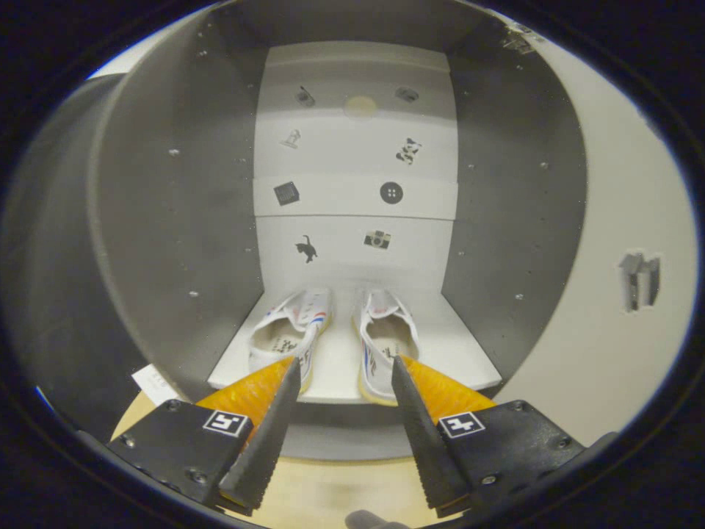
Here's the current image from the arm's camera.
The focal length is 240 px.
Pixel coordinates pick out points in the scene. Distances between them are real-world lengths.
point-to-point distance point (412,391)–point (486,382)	18.6 centimeters
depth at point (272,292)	42.8 centimeters
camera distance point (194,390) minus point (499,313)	-7.7 centimeters
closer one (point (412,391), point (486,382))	point (412,391)
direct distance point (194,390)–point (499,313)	36.1 centimeters
